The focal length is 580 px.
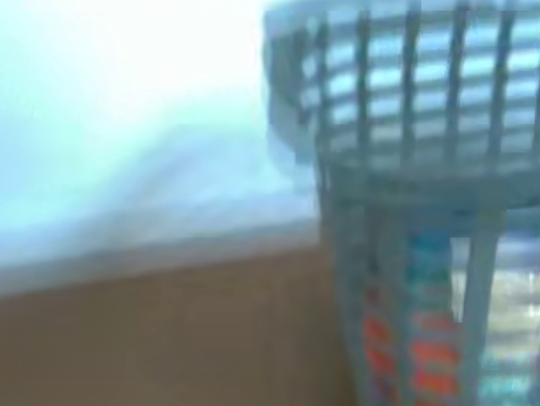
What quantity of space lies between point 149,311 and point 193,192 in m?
0.149

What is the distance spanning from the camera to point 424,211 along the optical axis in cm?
23.0

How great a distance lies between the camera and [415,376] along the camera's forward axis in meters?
0.291

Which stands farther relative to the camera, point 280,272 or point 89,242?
point 89,242

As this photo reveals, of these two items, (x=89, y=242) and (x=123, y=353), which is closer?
(x=123, y=353)

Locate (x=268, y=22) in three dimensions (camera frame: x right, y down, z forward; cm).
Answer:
(-0.2, -17.8, 57.4)

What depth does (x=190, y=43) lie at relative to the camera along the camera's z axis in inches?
22.64

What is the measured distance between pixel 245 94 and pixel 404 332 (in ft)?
1.266

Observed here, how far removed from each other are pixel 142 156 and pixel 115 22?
5.63 inches

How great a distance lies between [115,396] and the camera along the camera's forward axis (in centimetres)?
48.0

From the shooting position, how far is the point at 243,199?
66.6cm

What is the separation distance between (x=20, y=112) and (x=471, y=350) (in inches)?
19.70

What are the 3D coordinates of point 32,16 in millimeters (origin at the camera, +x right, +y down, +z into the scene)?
(-227, -177, 544)

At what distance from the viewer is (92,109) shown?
0.593 meters

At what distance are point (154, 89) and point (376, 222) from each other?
403mm

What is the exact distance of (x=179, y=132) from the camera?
2.026 ft

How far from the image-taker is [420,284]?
253 mm

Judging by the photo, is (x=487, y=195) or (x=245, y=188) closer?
(x=487, y=195)

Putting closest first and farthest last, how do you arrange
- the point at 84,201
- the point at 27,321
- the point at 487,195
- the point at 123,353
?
1. the point at 487,195
2. the point at 123,353
3. the point at 27,321
4. the point at 84,201

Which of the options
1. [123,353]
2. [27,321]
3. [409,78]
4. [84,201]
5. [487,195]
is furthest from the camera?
[84,201]

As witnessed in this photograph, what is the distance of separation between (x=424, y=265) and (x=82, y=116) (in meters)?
0.453

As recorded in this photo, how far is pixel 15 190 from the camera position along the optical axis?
0.625m

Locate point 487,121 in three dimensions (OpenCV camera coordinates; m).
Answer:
(0.183, -0.068, 0.490)
